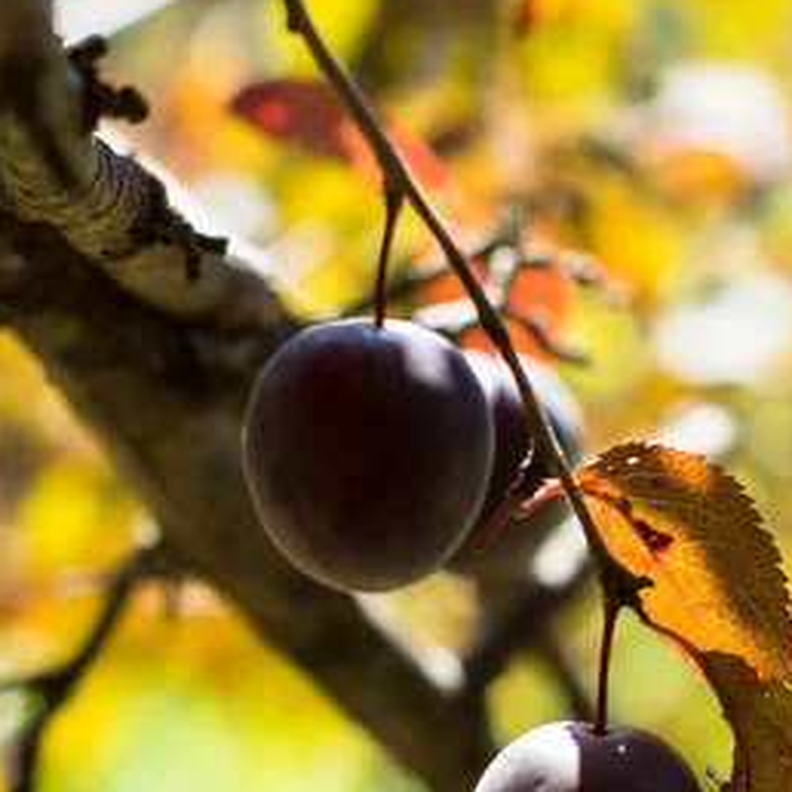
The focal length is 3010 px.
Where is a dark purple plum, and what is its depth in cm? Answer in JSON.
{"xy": [366, 452], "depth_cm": 33.7}
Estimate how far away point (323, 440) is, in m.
0.339
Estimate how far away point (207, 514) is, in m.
0.426
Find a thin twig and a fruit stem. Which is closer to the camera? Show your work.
Thin twig: pixel (47, 713), depth: about 44.3 cm
Fruit stem: pixel (606, 661), depth: about 34.5 cm
Depths: 34.5 < 44.3
Closer to the camera: fruit stem
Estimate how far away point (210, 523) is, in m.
0.427
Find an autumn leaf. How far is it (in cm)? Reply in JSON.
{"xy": [732, 652], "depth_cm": 34.6}
